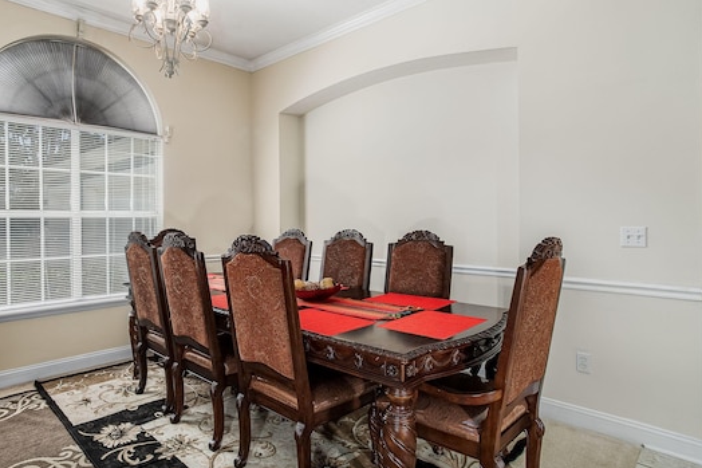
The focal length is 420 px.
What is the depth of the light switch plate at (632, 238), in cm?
236.9
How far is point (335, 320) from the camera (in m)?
1.98
